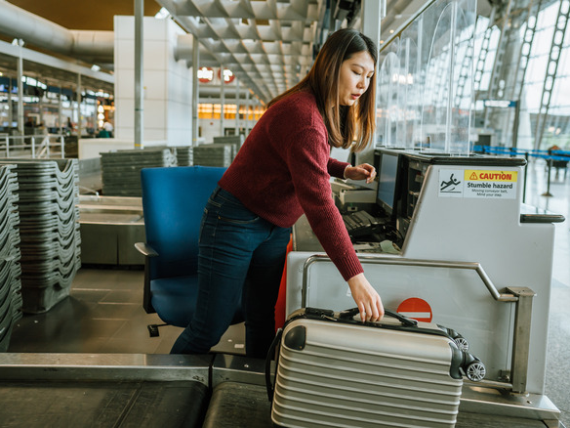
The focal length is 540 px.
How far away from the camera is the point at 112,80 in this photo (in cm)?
2858

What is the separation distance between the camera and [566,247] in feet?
19.7

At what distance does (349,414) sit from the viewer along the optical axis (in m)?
1.42

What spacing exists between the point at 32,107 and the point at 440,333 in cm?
3379

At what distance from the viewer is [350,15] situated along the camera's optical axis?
6.09 metres

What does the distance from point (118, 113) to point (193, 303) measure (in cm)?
1453

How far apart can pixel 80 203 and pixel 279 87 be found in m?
17.6

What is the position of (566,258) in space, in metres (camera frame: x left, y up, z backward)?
(-2.92, -0.46, -5.43)

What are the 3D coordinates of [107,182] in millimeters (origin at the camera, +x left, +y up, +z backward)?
(2395, 429, -7354)

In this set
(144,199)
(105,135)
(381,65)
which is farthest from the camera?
(105,135)

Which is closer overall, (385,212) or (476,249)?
(476,249)

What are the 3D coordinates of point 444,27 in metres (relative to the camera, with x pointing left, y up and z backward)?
(-0.81, 0.94, -2.67)

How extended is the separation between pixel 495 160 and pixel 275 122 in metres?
0.80

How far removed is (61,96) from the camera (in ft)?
110

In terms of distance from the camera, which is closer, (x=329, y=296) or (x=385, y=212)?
(x=329, y=296)

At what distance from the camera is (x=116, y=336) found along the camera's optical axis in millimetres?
3320

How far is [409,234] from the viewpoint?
1.90 m

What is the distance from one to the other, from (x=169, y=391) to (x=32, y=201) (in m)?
2.27

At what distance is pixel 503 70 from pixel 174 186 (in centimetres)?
1840

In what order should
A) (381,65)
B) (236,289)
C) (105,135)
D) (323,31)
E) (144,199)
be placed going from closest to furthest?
(236,289) < (144,199) < (381,65) < (323,31) < (105,135)

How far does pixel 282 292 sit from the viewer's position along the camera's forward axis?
6.65 ft

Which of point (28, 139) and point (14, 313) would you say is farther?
point (28, 139)

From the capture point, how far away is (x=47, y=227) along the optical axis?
3756mm
